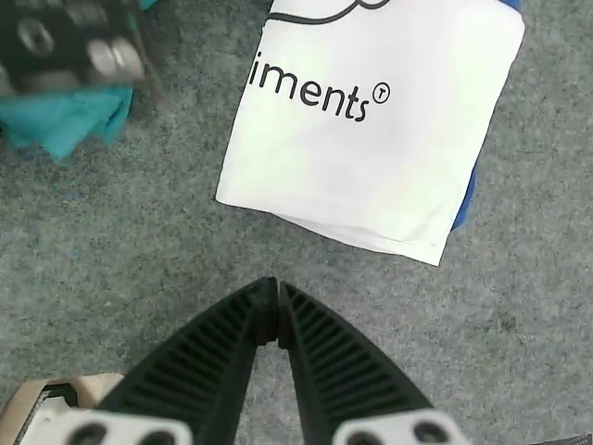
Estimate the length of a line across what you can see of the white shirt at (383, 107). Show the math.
True span ≈ 14.0 cm
Opposite edges: (251, 66), (484, 138)
Apparent span = √((484 − 251)² + (138 − 66)²) = 244 px
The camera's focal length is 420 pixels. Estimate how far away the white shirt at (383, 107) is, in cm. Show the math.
Depth = focal length × true span ÷ apparent span = 420 × 14.0 ÷ 244 = 24.1 cm
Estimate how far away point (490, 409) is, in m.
0.320
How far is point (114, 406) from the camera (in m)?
0.080
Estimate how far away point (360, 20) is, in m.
0.228
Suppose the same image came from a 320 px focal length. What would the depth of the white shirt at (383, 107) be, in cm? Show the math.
Depth = focal length × true span ÷ apparent span = 320 × 14.0 ÷ 244 = 18.4 cm
